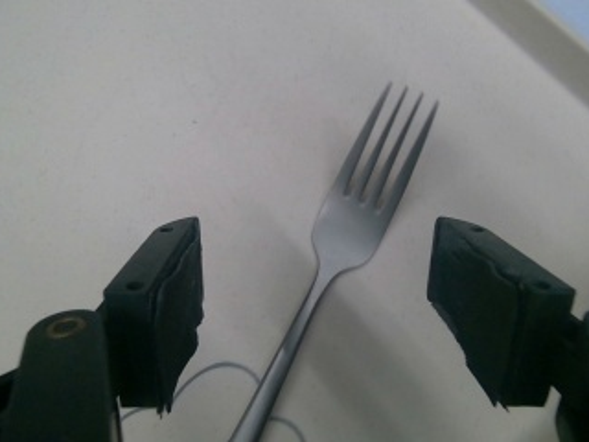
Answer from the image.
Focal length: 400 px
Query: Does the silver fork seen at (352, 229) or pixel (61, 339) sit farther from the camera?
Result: The silver fork seen at (352, 229).
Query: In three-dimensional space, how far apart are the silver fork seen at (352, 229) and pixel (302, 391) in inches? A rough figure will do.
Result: 2 inches.
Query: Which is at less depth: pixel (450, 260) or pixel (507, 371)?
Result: Pixel (507, 371).
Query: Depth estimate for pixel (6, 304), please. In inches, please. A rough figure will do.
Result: 6 inches.
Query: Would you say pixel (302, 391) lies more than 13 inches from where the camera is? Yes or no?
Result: No.
